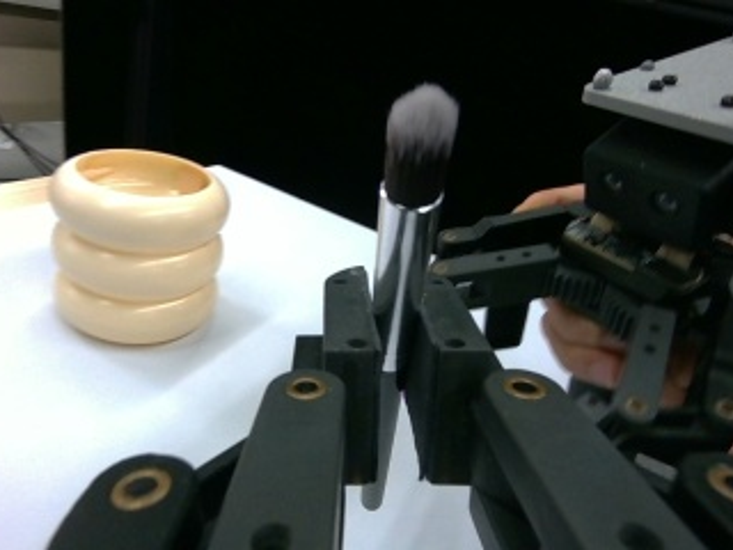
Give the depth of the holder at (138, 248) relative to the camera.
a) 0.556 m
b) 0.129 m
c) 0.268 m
c
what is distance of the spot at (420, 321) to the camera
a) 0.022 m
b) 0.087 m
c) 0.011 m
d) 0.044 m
b
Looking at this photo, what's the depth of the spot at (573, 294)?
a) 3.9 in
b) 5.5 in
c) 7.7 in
c
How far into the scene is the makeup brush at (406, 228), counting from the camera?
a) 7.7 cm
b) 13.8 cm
a
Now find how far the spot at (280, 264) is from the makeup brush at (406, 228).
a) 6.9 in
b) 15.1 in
b
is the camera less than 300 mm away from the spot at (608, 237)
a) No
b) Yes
b
